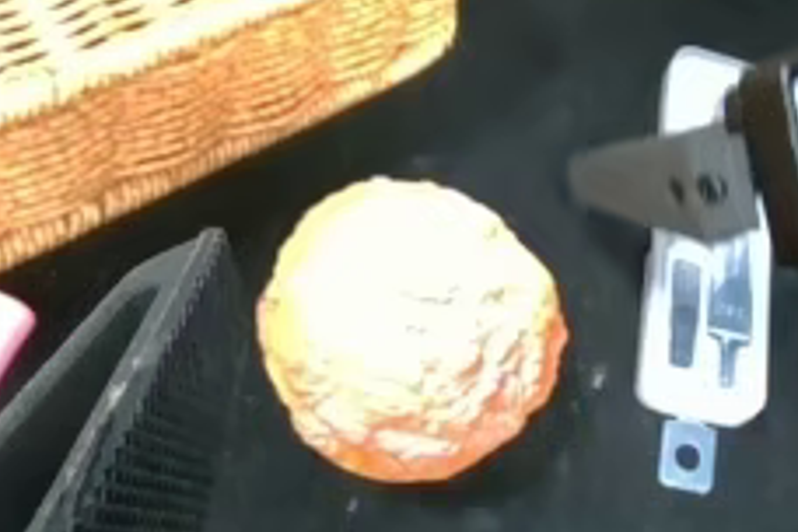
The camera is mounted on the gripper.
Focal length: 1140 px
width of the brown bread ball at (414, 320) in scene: 7.3 centimeters
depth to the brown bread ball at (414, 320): 25.6 centimeters
